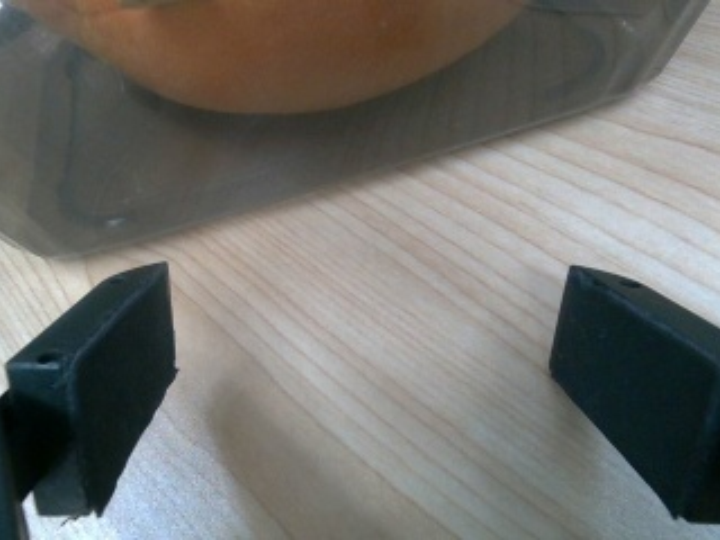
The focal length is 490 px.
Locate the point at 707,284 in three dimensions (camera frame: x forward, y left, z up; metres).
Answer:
(0.114, -0.076, -0.003)

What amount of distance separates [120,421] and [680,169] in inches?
5.50

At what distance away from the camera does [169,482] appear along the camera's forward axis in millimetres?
99

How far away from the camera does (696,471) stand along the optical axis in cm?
6.6

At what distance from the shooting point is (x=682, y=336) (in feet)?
0.226

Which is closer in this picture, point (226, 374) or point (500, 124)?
point (226, 374)

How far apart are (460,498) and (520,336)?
3.7 cm

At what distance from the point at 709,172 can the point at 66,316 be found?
0.483 ft

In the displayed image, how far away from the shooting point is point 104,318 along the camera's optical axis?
67mm

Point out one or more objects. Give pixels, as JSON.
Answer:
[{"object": "plush", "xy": [277, 57]}, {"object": "container wall", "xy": [289, 145]}]

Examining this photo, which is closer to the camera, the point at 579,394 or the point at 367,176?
the point at 579,394

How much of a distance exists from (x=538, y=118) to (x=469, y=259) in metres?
0.050

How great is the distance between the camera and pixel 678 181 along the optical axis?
0.129 meters

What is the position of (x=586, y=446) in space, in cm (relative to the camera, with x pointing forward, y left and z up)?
(9.8, -4.3, -3.4)

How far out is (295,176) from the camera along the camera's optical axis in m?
0.134

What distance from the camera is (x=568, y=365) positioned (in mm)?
94

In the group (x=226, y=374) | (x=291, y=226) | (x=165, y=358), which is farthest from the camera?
(x=291, y=226)

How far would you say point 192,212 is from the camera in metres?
0.132
